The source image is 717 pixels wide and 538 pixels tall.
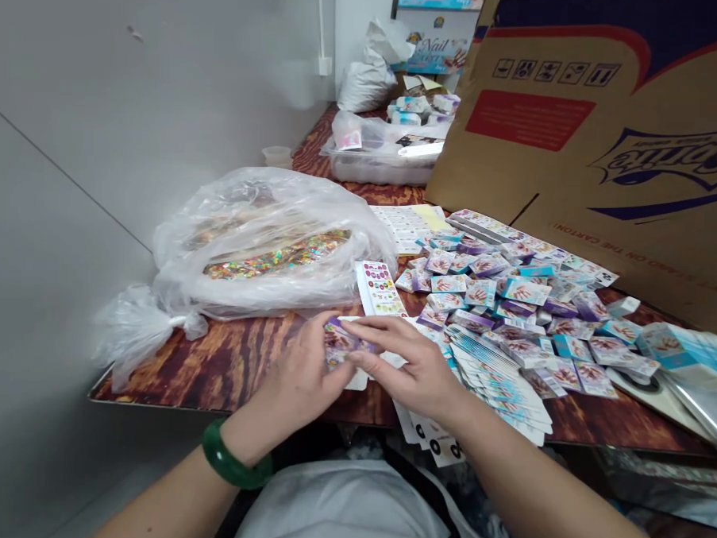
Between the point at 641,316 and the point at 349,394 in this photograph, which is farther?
the point at 641,316

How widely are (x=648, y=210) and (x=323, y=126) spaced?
4.769ft

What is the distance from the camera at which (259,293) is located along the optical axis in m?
0.402

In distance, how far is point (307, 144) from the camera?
3.768ft

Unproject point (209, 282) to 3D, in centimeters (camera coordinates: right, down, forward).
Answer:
(-25.4, 3.0, 41.3)

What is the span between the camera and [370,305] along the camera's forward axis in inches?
17.66

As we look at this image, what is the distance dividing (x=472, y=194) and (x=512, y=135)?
0.179m

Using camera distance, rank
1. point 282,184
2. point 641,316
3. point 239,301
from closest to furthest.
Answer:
point 239,301, point 282,184, point 641,316

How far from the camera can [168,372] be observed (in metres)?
0.362

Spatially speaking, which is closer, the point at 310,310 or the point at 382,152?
the point at 310,310

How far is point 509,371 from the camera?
14.32 inches

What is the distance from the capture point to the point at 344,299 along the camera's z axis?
462 mm

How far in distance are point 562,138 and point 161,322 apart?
780 mm

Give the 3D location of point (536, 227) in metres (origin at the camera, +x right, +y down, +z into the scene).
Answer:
(0.405, -0.125, 0.589)

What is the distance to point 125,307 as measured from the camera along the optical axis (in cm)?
33.7

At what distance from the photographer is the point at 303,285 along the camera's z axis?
1.397 ft

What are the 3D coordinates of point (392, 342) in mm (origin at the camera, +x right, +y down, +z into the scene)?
(29, 87, 227)

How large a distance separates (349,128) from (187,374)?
3.047ft

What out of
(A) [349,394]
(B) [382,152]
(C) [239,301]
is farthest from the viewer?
(B) [382,152]

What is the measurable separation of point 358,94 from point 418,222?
1574 mm

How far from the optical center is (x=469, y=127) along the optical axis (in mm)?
558

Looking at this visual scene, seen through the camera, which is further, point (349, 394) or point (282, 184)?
point (282, 184)

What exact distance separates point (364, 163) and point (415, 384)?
816 millimetres
